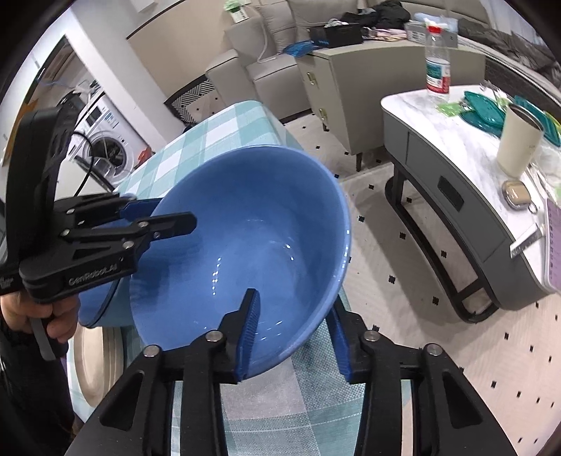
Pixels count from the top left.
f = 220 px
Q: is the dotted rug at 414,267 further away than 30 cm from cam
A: Yep
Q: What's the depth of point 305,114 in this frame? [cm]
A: Estimated at 113.4 cm.
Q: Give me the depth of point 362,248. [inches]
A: Roughly 25.7 in from the viewpoint.
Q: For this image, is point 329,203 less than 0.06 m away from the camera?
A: Nope
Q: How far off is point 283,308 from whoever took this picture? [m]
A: 0.156 m, roughly.
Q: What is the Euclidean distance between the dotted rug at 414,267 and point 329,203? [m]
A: Just about 0.573 m.
